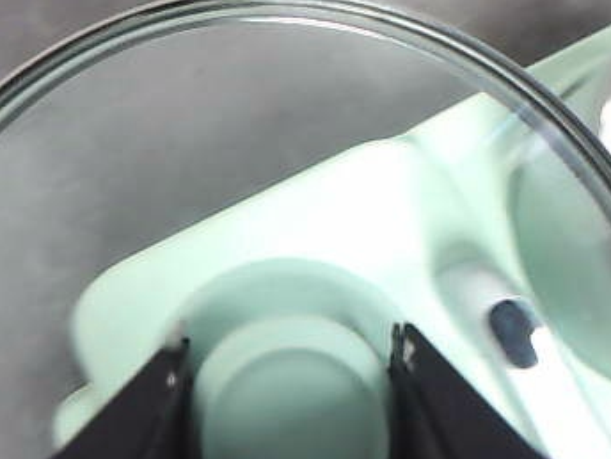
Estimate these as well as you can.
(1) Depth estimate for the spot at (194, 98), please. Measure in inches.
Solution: 16.2 inches
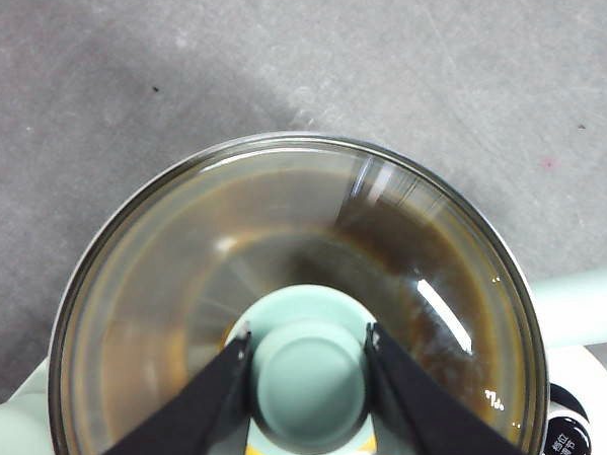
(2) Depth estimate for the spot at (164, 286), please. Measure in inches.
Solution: 6.1 inches
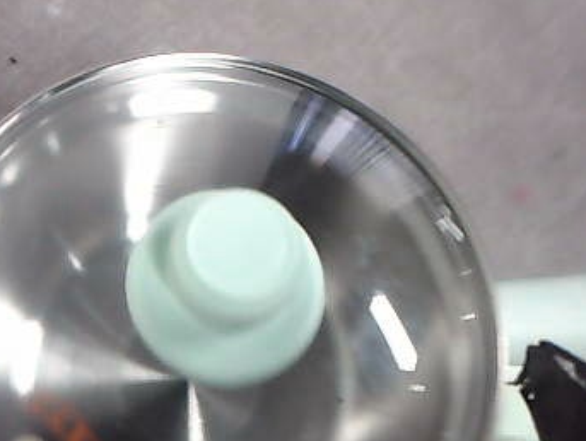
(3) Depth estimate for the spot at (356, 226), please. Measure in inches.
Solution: 9.1 inches
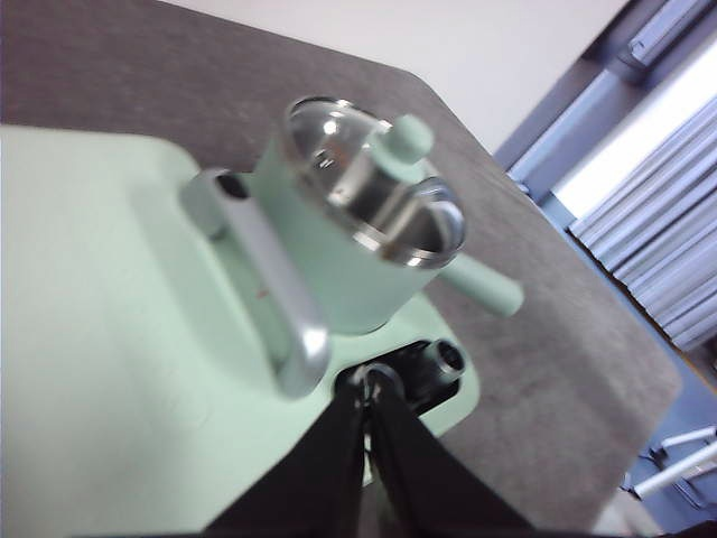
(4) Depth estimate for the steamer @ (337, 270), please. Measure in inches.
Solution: 12.8 inches
